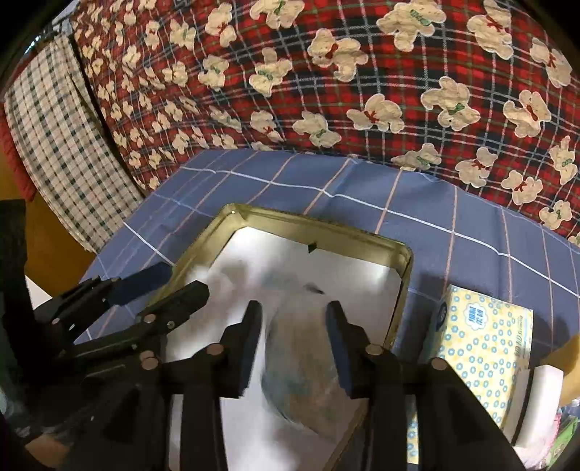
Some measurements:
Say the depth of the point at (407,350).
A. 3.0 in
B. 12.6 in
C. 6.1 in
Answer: C
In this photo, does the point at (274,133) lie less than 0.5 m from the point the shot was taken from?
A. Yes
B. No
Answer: A
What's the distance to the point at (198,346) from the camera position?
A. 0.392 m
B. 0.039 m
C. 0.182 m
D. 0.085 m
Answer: C
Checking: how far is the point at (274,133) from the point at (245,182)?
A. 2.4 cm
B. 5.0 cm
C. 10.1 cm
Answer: C
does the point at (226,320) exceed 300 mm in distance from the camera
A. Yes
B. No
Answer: B
